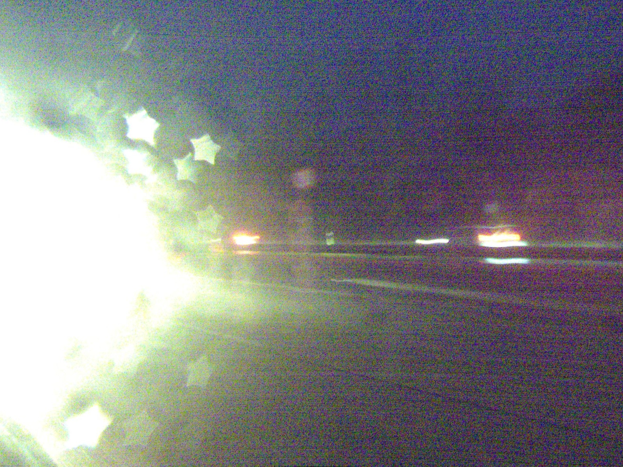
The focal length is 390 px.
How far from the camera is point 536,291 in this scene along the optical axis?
7581 mm

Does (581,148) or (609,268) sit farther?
(581,148)

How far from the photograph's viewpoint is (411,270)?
929 cm

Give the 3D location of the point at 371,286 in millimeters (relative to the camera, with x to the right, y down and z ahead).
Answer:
(1564, 1353, 10126)

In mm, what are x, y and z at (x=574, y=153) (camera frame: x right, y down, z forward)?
(18615, -5510, 27089)

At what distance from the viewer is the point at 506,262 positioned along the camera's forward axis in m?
8.01

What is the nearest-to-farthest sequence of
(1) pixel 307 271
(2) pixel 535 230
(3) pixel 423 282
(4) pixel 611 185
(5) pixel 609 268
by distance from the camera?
(5) pixel 609 268
(3) pixel 423 282
(1) pixel 307 271
(2) pixel 535 230
(4) pixel 611 185

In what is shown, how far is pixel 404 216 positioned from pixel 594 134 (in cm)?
1372

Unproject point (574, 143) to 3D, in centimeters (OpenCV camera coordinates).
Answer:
(1906, -636, 2774)

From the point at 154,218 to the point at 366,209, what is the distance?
39.0 meters

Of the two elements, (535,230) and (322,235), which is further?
(322,235)

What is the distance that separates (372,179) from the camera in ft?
108

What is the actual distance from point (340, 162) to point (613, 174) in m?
19.0

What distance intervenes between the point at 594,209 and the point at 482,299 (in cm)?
1808

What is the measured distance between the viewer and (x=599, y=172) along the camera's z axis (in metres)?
22.1

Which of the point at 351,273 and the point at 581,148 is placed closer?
the point at 351,273

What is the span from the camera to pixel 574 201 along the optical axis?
22.5 meters

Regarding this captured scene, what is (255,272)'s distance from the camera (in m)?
14.2

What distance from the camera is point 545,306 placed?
23.7 ft

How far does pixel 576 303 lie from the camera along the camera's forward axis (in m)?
6.97

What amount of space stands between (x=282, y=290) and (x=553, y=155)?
28147mm

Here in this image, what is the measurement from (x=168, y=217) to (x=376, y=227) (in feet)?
125

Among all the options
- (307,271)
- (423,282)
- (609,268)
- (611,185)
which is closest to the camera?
(609,268)
